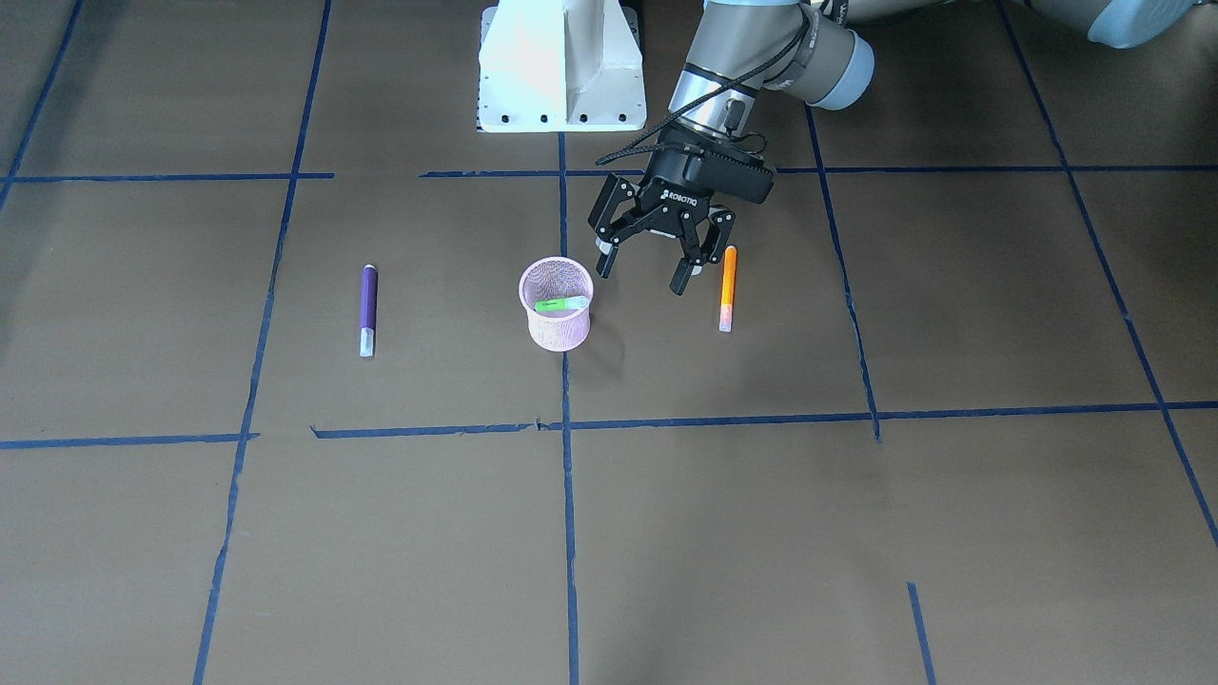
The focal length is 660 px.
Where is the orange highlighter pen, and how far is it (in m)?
(731, 258), 0.938 m
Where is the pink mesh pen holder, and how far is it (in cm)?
(555, 290), 89.6 cm
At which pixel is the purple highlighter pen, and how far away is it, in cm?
(369, 273), 90.2 cm
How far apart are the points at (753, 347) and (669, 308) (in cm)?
12.6
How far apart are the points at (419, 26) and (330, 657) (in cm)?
96.5
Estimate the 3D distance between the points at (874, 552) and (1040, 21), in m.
1.036
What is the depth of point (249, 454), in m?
0.805
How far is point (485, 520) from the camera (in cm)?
78.3
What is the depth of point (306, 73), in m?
1.056
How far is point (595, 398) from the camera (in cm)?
84.5
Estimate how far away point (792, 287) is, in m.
0.929
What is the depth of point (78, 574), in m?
0.741
